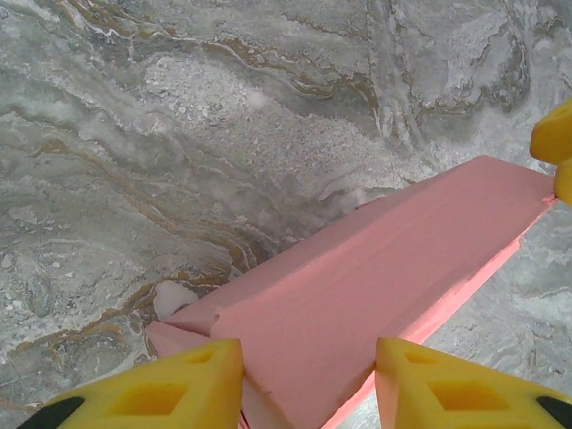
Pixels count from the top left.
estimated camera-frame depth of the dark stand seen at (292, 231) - Not in this picture.
